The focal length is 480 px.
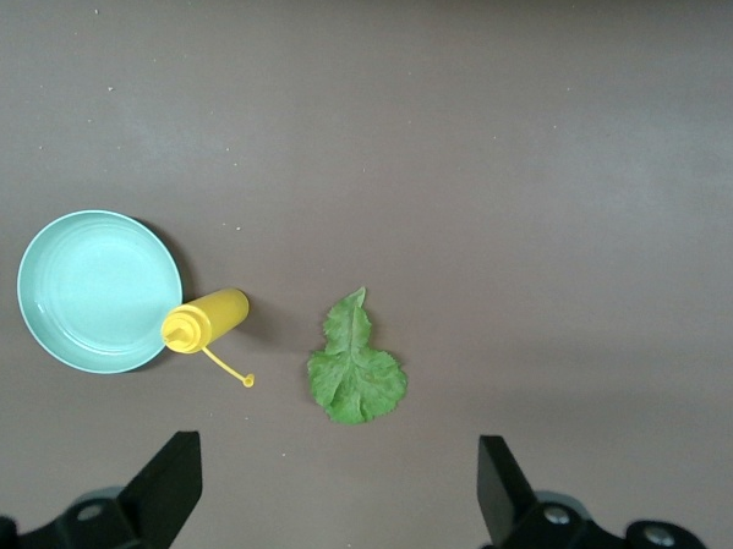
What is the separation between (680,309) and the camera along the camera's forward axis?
1.894 feet

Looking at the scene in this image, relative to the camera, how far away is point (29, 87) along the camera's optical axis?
56.8 centimetres

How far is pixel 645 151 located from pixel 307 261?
42.8 centimetres

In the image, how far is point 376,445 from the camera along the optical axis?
609mm

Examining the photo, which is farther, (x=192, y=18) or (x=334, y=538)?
(x=334, y=538)

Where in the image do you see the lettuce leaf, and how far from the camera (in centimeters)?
(355, 372), 58.7 centimeters

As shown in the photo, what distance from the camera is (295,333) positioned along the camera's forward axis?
594mm

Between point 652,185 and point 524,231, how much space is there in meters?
0.164

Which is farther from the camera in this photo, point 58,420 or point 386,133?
point 58,420

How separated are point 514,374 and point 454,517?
20.8 cm

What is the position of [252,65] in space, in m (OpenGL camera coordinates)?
(-0.134, 0.247, -0.558)

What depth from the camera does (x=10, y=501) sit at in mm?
630

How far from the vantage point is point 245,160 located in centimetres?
57.1

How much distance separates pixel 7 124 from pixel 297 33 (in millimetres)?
367

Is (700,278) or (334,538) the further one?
(334,538)

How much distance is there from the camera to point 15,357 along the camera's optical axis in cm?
60.8

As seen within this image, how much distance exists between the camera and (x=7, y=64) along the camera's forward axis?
56.6 centimetres

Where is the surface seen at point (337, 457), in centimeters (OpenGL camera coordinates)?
(-3.8, -23.8, -61.2)
